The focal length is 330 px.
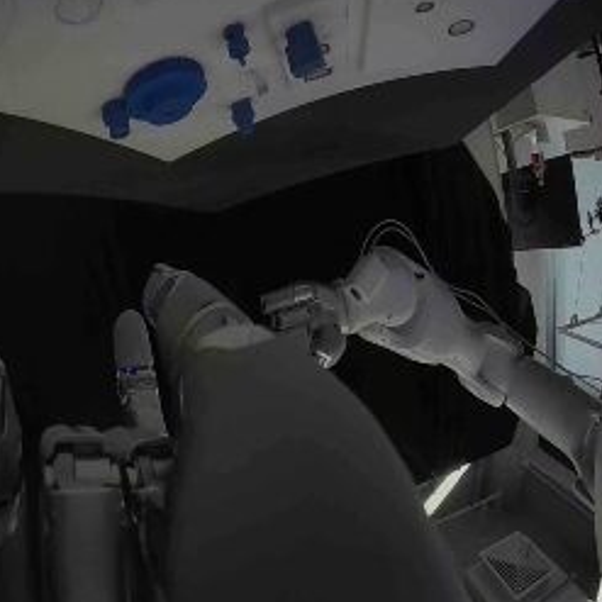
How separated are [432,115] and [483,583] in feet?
9.259

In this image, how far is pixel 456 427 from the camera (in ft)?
4.713

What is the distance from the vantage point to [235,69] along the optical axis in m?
0.245

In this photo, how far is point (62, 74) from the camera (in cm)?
15.2

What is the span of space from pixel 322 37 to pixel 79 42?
162mm

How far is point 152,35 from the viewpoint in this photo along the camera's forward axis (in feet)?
0.548

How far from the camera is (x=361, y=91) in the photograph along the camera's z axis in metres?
0.358

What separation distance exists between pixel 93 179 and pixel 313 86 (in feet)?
0.844

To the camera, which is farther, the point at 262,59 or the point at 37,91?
the point at 262,59

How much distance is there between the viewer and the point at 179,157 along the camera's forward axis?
1.279ft

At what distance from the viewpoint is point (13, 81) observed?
13.0 cm

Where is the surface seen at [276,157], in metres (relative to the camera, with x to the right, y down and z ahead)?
(-0.033, -0.194, 0.543)

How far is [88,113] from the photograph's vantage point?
0.206m

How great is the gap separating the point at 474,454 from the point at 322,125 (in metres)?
1.541

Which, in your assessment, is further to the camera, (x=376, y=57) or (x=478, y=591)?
(x=478, y=591)

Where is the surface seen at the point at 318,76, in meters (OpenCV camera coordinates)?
(0.023, -0.162, 0.282)

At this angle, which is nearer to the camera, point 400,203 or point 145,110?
point 145,110

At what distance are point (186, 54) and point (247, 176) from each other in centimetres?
42.9

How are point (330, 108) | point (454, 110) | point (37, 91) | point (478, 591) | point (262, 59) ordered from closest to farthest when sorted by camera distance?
point (37, 91) < point (262, 59) < point (330, 108) < point (454, 110) < point (478, 591)

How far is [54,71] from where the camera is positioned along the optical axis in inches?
5.75

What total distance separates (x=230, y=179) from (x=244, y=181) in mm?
53

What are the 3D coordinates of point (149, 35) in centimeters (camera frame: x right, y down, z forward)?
(-8.0, -13.5, 16.6)

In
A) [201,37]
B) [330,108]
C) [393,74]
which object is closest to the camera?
[201,37]
